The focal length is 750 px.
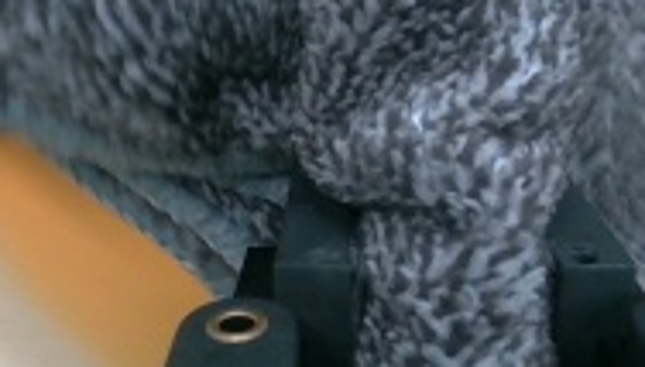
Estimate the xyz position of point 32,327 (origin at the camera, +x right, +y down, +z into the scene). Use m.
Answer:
(-0.079, 0.039, 0.210)

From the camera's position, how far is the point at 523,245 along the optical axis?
0.074m

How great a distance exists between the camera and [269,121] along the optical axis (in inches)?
3.60

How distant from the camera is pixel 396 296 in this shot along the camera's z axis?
7.6 cm

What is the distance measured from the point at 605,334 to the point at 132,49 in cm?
6.0

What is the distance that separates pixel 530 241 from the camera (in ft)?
0.245

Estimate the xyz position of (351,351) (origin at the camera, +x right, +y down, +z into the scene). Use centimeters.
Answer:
(0.3, 1.7, 7.7)

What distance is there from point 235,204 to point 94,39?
2.7 centimetres

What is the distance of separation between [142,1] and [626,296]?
6.1cm

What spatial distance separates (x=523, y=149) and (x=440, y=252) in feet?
0.043

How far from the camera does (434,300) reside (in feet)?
0.243

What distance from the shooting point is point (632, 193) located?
0.347ft

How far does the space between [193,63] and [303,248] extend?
0.085 ft

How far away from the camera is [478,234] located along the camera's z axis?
0.074 metres

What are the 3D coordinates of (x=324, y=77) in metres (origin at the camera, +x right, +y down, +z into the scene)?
(0.000, -0.011, 0.080)

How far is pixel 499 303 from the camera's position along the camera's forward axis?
0.240 ft

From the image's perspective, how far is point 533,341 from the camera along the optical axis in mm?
73
